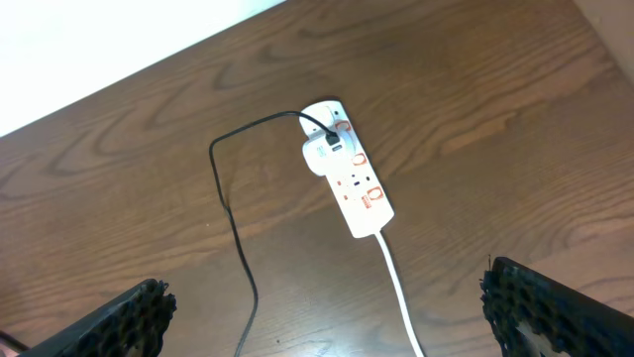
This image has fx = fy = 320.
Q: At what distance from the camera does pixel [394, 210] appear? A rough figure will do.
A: 0.47 m
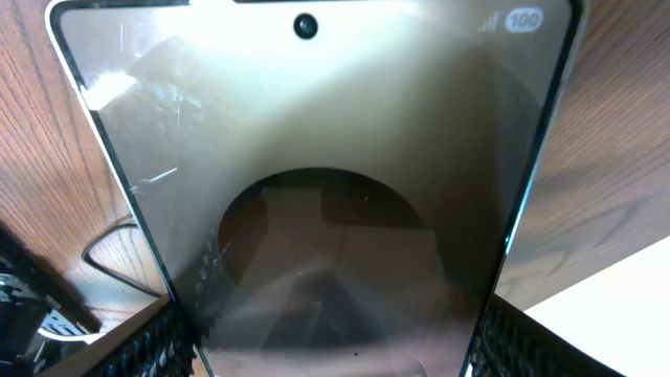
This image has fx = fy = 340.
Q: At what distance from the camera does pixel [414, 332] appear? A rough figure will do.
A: 0.09 m
